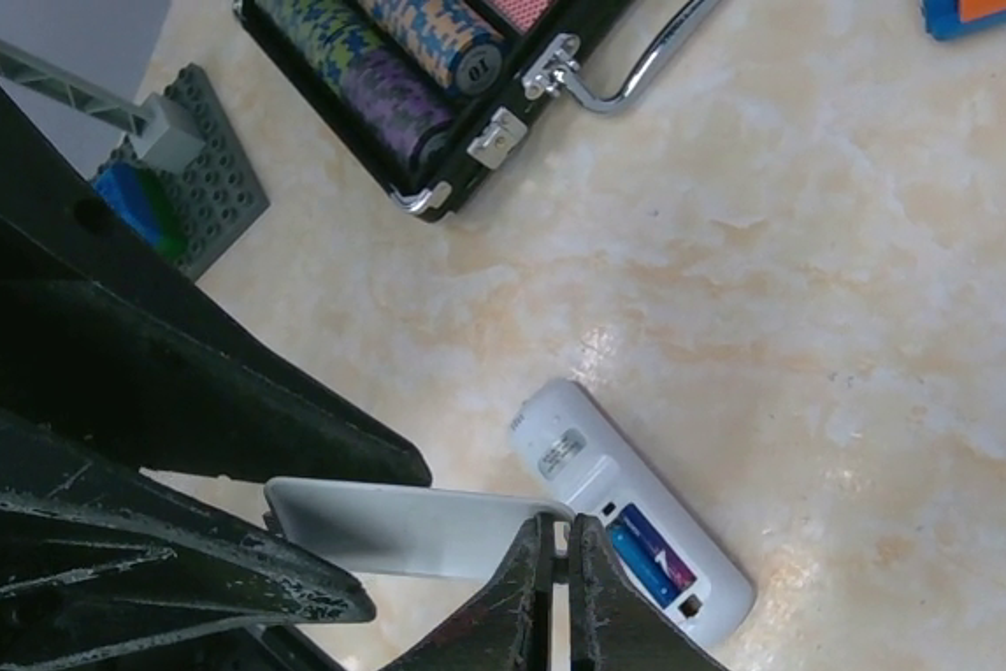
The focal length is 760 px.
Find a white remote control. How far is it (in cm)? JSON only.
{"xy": [576, 455], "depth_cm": 35.6}
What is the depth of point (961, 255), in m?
0.31
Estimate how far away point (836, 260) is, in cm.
33.3
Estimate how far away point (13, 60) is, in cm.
39.6
